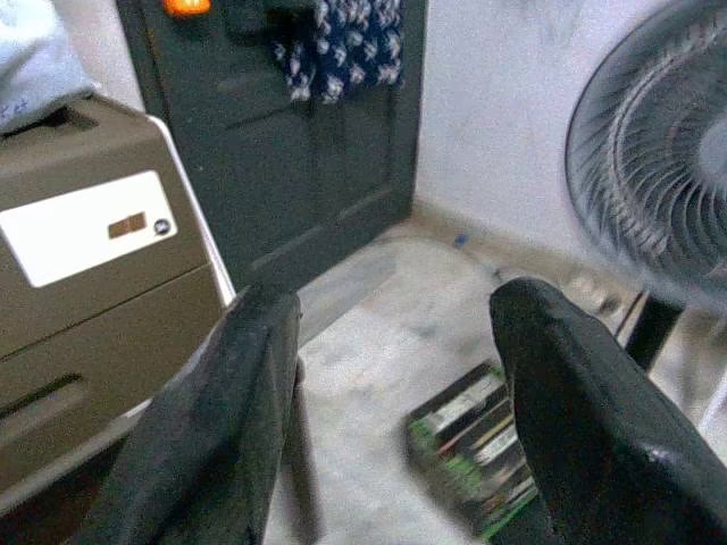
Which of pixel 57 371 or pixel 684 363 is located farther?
pixel 684 363

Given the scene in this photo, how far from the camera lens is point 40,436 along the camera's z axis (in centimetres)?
31.0

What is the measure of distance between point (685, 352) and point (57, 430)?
1.183 m

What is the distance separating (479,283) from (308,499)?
2.487 feet

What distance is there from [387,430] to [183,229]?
68.2 centimetres

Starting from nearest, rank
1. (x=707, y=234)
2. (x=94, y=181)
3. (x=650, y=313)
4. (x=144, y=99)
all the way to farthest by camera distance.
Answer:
1. (x=94, y=181)
2. (x=707, y=234)
3. (x=650, y=313)
4. (x=144, y=99)

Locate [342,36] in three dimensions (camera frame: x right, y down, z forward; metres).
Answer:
(-0.040, -0.450, 0.885)

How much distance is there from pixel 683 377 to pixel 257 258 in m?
0.965

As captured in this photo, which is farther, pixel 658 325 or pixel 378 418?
pixel 378 418

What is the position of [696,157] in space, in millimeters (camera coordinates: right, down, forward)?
(260, -89, 361)

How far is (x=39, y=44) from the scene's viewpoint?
1.163ft

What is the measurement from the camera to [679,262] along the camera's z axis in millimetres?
385

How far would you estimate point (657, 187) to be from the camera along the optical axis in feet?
1.268

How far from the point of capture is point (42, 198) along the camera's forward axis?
0.949 feet

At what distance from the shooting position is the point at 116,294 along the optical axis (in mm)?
327

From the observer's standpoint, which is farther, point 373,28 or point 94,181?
point 373,28

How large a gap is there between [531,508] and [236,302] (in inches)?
33.32

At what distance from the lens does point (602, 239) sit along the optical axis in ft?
1.353

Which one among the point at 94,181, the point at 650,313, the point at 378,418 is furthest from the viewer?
the point at 378,418

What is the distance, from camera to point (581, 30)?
1.018 m

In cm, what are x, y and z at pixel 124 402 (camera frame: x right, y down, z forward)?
(-17.9, 9.8, 34.7)

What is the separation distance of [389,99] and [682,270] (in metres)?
0.982

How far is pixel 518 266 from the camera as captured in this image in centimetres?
130.0
